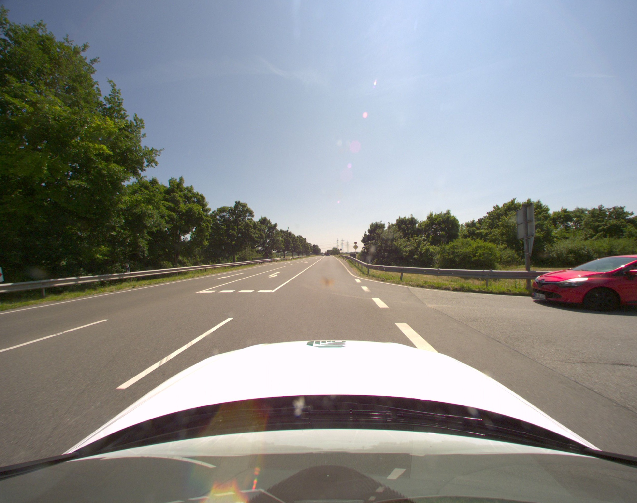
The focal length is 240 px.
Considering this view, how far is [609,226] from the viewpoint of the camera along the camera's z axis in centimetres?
3647

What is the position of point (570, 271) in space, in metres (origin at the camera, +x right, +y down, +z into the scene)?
(7.15, 0.60, 6.87)

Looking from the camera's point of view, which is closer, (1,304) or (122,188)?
(1,304)

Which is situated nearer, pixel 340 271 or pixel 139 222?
pixel 139 222

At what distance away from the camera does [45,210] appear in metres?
11.1

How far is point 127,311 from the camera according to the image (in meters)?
6.75

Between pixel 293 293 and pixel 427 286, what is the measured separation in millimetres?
6039

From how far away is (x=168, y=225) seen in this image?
15.9 m

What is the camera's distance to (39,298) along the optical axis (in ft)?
29.6

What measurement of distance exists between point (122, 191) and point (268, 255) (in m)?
45.2

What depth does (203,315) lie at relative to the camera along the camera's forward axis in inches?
240

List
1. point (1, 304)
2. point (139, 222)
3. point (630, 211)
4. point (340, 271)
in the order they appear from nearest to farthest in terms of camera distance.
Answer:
point (1, 304) < point (139, 222) < point (340, 271) < point (630, 211)

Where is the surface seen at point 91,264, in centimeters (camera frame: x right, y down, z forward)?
(-1375, 87, 1415)

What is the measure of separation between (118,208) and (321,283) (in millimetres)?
10901

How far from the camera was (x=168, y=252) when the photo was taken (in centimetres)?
2144

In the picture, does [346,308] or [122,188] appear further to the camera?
[122,188]

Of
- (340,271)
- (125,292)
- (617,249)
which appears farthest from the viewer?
(617,249)

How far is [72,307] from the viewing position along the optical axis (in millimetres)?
7469

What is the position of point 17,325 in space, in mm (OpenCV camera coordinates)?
(-7004, 1709, 5466)

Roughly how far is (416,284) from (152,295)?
36.8 feet

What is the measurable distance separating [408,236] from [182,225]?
3227cm

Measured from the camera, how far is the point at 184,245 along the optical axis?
20.4 m

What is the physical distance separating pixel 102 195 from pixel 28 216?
2.97 m
